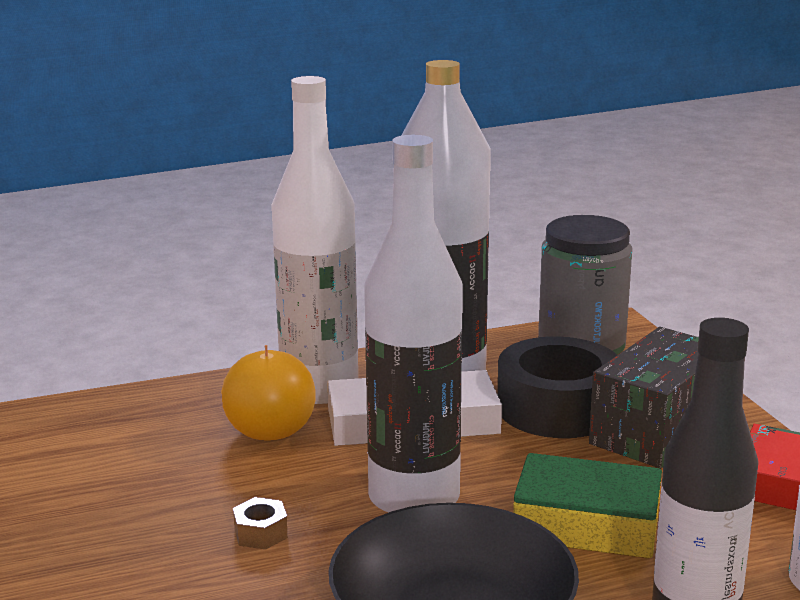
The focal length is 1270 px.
> depth of the box at pixel (643,395)
In centimeters, please. Reply in plain English.
Its depth is about 106.8 cm.
> How far would I have to move to get from the nut at pixel (260,523) to the bottle at pixel (709,478) in a straight line (centimeters)? Reply in plain English.
It comes to 35.3 cm.
> If you measured straight from point (107,275) to the box at pixel (643,395) with a ruler, what would you get (centimeters)? Reply in plain English.
It's about 244.8 cm.
> How far back from the lens is the nut at pixel (260,523) (centimeters)? Reply in plain English.
The nut at pixel (260,523) sits about 97.2 cm away.
> Is the bottle at pixel (709,478) in excess of 140 cm from the lens?
No.
